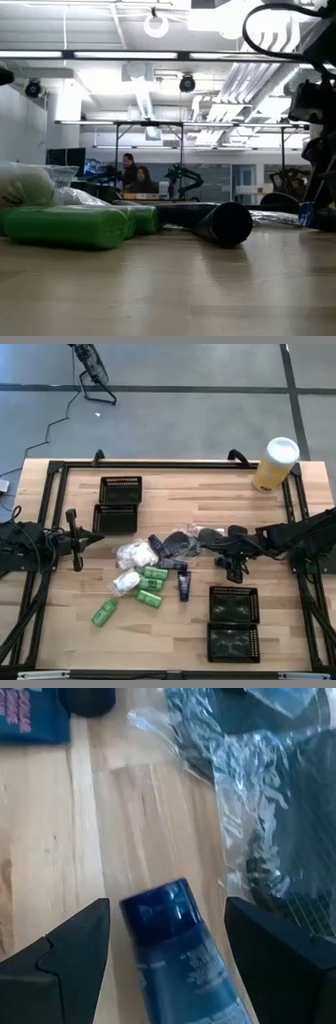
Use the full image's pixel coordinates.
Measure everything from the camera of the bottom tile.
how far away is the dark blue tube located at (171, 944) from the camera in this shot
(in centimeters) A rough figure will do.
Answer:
11 cm
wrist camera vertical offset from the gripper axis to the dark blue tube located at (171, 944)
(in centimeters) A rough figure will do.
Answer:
Down 1 cm
